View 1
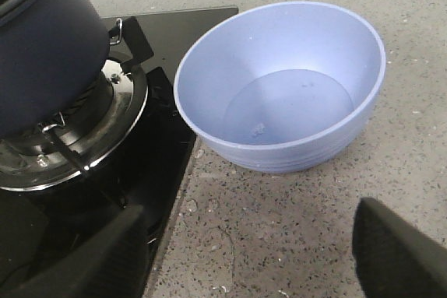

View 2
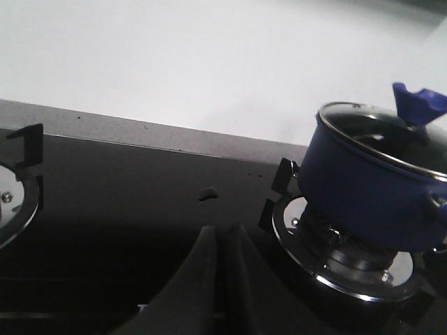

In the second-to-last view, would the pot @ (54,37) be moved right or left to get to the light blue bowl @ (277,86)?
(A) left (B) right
B
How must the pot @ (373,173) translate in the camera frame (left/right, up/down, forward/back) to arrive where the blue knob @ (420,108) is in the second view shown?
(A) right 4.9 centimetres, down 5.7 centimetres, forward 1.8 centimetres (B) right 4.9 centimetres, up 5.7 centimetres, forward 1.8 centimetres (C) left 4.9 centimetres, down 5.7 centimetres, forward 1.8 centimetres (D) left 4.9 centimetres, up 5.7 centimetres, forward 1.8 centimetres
B
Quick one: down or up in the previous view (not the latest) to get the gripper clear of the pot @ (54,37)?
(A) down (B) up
A
